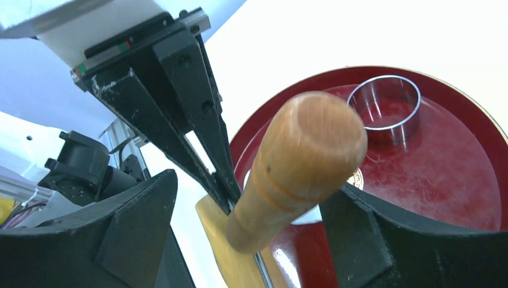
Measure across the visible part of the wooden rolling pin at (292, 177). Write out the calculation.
Physical span ≈ 2.5 cm
Opposite edges: (259, 150), (321, 201)
Span in pixels = √((321 − 259)² + (201 − 150)²) = 80 px
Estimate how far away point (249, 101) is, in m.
0.443
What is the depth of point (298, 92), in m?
0.375
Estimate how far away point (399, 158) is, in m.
0.269
